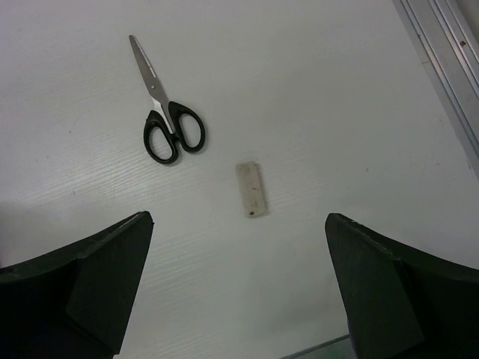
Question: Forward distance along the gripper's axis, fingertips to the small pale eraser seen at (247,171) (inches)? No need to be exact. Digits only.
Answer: 5

